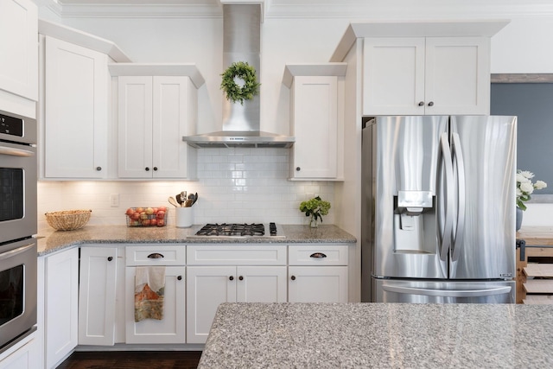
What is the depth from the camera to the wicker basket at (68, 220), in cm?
262.7
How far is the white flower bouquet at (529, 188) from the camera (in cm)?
250.8
